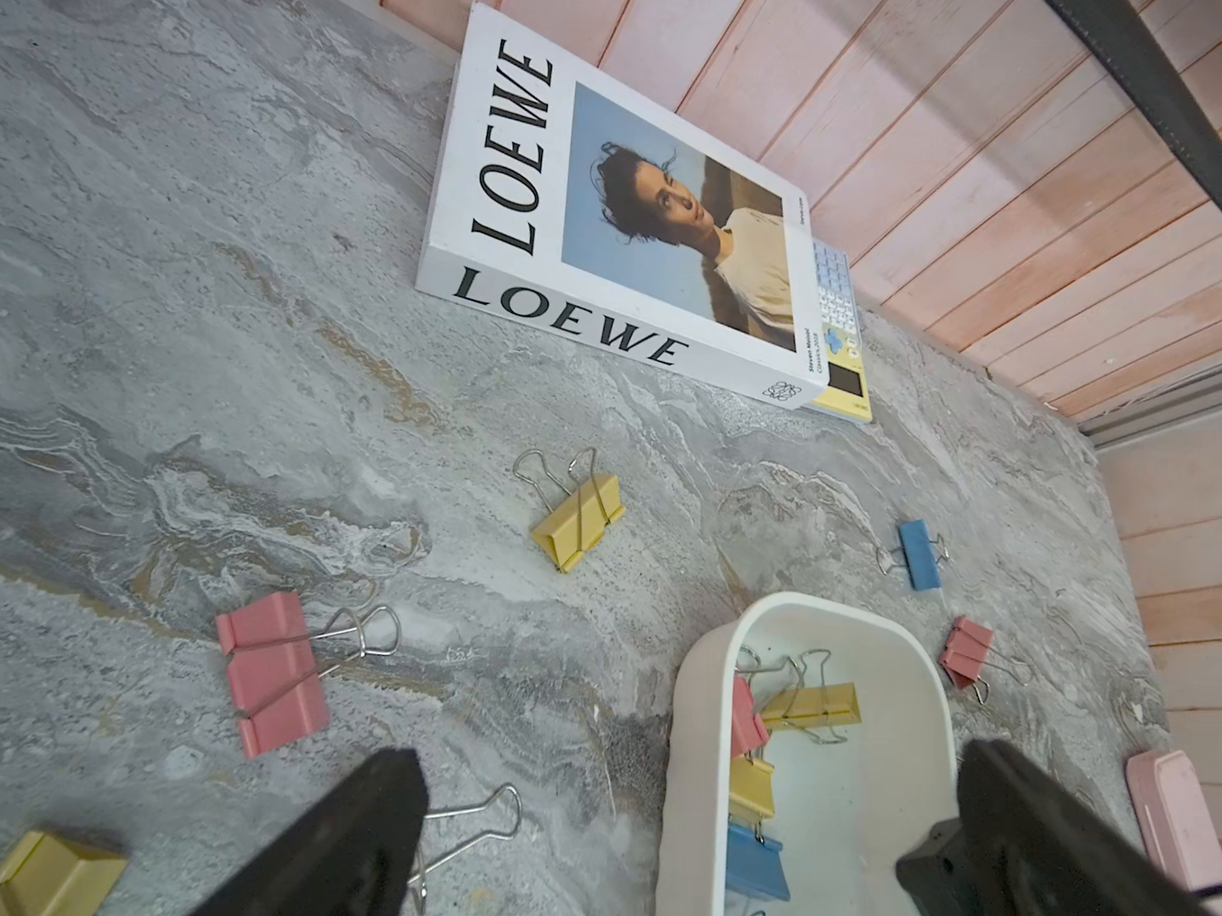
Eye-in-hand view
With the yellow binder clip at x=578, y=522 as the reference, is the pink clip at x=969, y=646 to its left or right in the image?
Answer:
right
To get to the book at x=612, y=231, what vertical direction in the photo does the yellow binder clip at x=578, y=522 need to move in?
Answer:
up
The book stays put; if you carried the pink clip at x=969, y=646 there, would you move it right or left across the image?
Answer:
left
